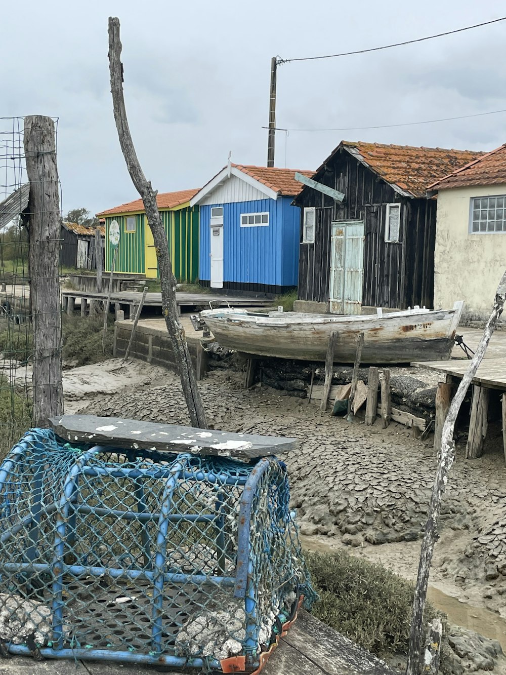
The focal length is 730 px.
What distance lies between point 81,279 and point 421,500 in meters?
18.7

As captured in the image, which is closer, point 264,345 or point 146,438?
point 146,438

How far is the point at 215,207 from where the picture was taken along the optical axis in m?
22.5

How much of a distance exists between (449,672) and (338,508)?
3944 millimetres

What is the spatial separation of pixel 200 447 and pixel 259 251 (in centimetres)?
1690

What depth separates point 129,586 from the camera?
457 cm

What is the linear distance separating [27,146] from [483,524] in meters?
5.93

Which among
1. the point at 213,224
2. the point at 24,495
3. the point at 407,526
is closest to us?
the point at 24,495

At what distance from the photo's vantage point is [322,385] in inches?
497

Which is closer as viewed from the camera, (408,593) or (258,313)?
(408,593)

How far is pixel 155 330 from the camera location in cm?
1689

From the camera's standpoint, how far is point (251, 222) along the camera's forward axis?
20891mm

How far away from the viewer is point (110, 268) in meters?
30.1

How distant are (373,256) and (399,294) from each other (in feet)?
4.00

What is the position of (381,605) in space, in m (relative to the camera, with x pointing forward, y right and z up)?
(5.39, 0.95, -1.97)

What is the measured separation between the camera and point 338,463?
973 centimetres

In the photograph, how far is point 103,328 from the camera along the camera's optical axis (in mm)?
19906

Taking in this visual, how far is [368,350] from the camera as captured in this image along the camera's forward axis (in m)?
12.0

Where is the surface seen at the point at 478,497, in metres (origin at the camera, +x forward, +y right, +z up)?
(8.34, 2.57, -1.81)

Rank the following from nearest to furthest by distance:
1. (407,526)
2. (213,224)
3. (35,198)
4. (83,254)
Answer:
1. (35,198)
2. (407,526)
3. (213,224)
4. (83,254)

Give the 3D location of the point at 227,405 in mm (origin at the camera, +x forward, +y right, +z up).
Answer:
(13234, -462, -1225)

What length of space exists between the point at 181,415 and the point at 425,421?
15.8 feet
